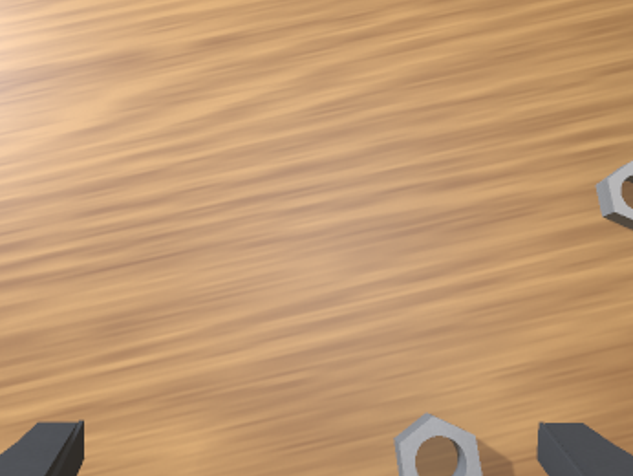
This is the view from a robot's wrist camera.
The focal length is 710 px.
Q1. Estimate depth: the nut at (430, 427). (in inches) Just the number.
A1. 7.4

Q2. Estimate depth: the point at (571, 99). (in inches) Just the number.
A2. 8.4

Q3. Estimate depth: the point at (127, 90). (in inches) Just the number.
A3. 8.2

Q4. Estimate depth: the point at (341, 249). (in inches) Just the number.
A4. 8.1

Q5. Estimate depth: the point at (458, 440). (in inches) Just the number.
A5. 7.4

Q6. Estimate depth: the point at (593, 416). (in inches) Just the number.
A6. 7.9

